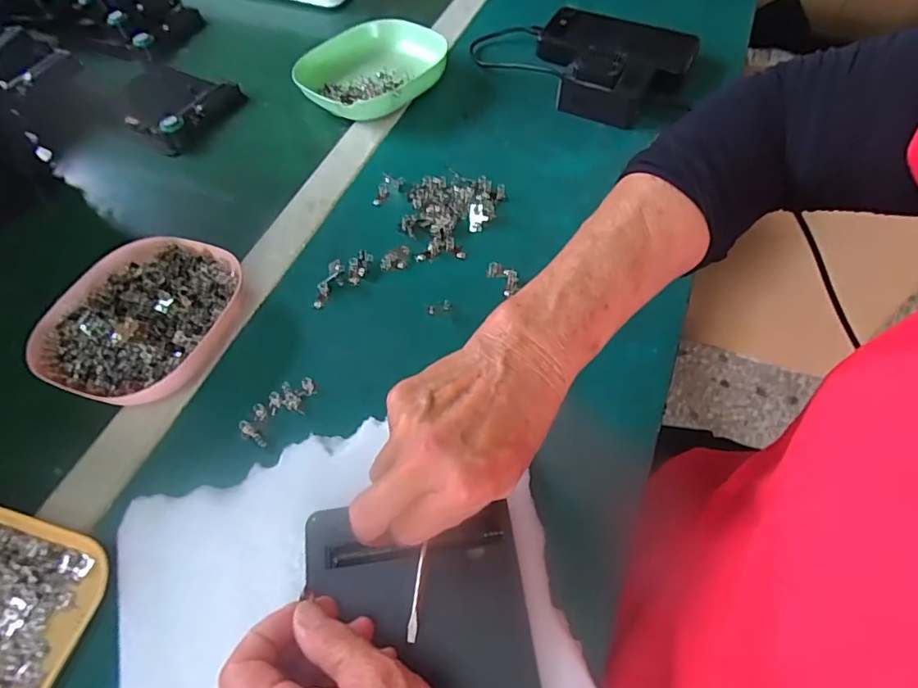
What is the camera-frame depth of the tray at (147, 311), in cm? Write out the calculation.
Edge pixels: (38, 321), (235, 320)
Actual size parallel to the image plane ≈ 14.2 cm
Size in pixels = √((235 - 38)² + (321 - 320)²) = 197 px
Focal length ≈ 550 px
Distance from the camera = focal length × actual size / size in pixels = 550 × 14.2 / 197 = 39.6 cm
